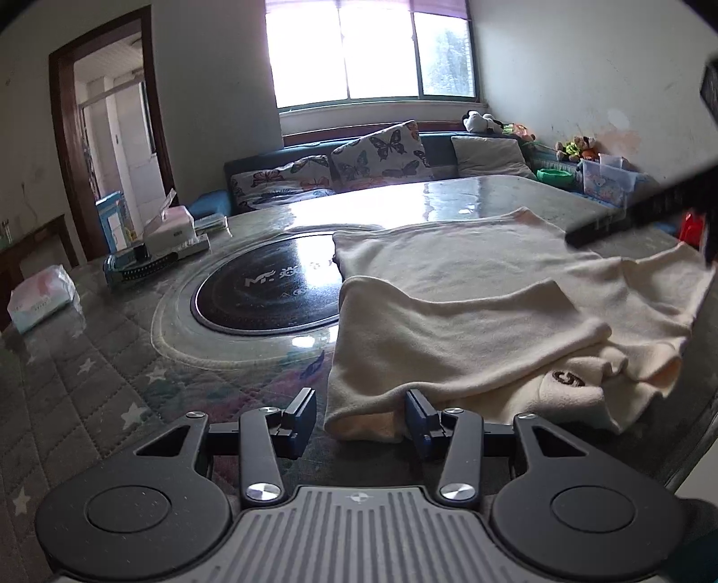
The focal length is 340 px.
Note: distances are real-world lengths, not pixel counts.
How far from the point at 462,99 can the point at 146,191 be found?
384.8 cm

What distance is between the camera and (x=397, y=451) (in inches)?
6.17

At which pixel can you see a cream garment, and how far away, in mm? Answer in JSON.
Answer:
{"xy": [471, 314], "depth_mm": 230}

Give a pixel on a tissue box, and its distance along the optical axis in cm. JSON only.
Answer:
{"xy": [173, 229], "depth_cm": 45.3}

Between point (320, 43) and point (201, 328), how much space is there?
118.35 inches

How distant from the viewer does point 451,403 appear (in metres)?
0.167

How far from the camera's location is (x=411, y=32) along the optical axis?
224.1cm

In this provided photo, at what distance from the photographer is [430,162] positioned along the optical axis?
81.98 inches

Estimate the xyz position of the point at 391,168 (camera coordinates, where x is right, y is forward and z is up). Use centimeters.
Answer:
(19.3, 193.4, 91.7)

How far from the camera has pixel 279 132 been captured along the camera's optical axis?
1.893 metres

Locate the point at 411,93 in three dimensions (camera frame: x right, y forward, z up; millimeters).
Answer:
(474, 2593, 2075)

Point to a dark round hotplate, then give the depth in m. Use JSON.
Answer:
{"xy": [269, 287], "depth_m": 0.333}

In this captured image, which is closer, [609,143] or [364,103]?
[609,143]

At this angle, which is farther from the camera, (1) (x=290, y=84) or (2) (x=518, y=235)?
(1) (x=290, y=84)

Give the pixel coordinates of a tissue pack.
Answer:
(41, 296)

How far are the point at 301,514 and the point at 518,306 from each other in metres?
0.221

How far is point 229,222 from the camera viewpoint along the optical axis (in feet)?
1.904

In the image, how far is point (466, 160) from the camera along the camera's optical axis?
2081 millimetres

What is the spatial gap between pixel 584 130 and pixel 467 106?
1270 millimetres

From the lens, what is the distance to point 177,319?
29.7cm

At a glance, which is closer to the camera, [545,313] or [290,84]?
[545,313]
